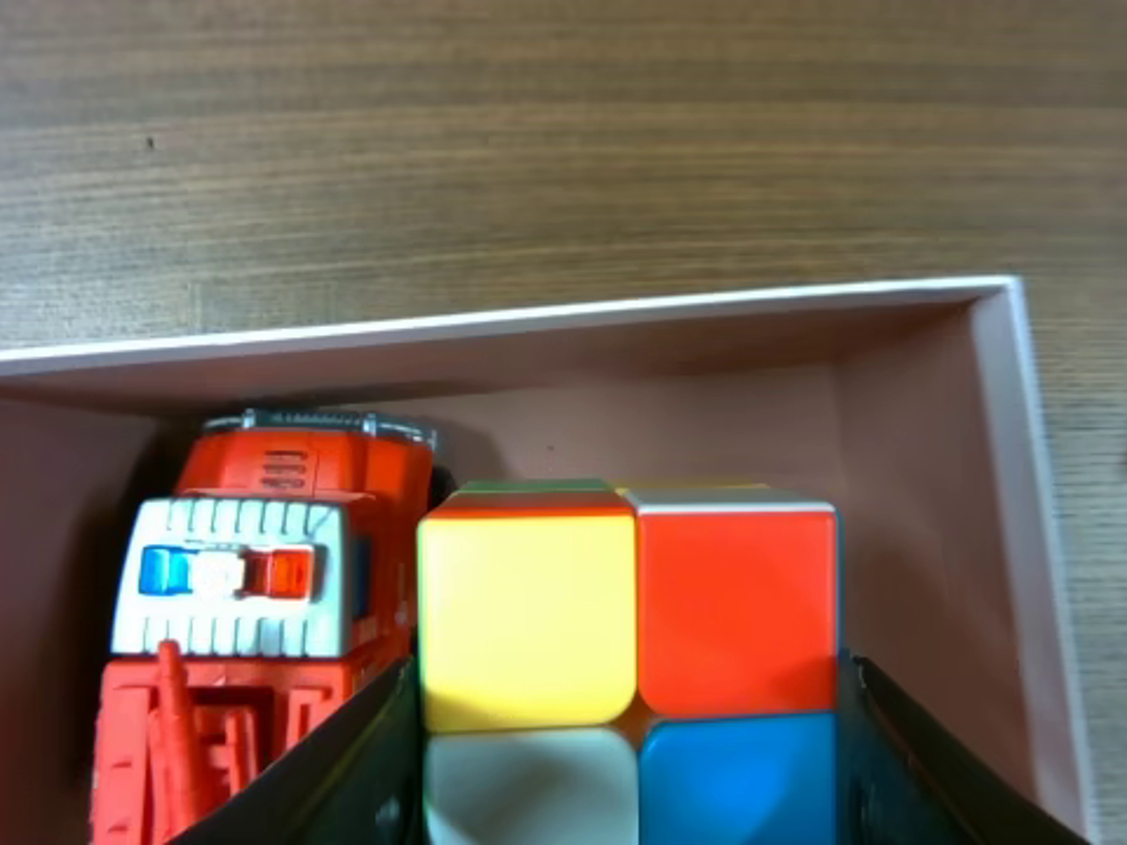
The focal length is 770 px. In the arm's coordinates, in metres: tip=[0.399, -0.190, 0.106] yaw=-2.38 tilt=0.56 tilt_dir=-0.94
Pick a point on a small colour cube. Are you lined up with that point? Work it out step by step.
Small colour cube: at (527, 787)
Where the gripper would land: (631, 694)
Error right in the image ~ -0.012 m
Error up in the image ~ -0.007 m
Image right, in the arm's axes = (cos(yaw), sin(yaw)) = (cos(-2.38), sin(-2.38)) = (-0.724, -0.690)
Image up, in the arm's axes = (-sin(yaw), cos(yaw)) = (0.690, -0.724)
Move = error right * image right + error up * image up = -0.012 * (-0.724, -0.690) + (-0.007) * (0.690, -0.724) = (0.004, 0.013) m
Goal = tip + move = (0.399, -0.190) + (0.004, 0.013) = (0.403, -0.177) m
Length of the move = sqrt(0.004**2 + 0.013**2) = 0.014 m
Lined up (within 0.02 m)? 0.014 < 0.02, so yes
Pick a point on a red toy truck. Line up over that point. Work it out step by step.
Red toy truck: at (266, 590)
Where the gripper would land: (631, 694)
Error right in the image ~ -0.061 m
Error up in the image ~ 0.007 m
Image right, in the arm's axes = (cos(yaw), sin(yaw)) = (cos(-2.38), sin(-2.38)) = (-0.724, -0.690)
Image up, in the arm's axes = (-sin(yaw), cos(yaw)) = (0.690, -0.724)
Move = error right * image right + error up * image up = -0.061 * (-0.724, -0.690) + 0.007 * (0.690, -0.724) = (0.049, 0.037) m
Goal = tip + move = (0.399, -0.190) + (0.049, 0.037) = (0.448, -0.153) m
Length of the move = sqrt(0.049**2 + 0.037**2) = 0.061 m
Lined up before the move (within 0.02 m)? 0.061 >= 0.02, so no
